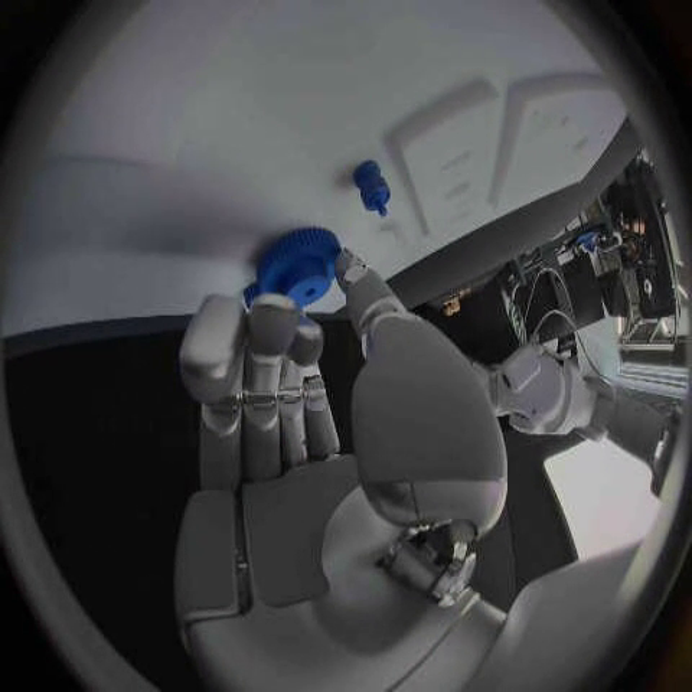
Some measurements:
Tip to tip, the small blue peg measures about 0.02 m.
Of the gear and the small blue peg, the shallower in depth is the small blue peg.
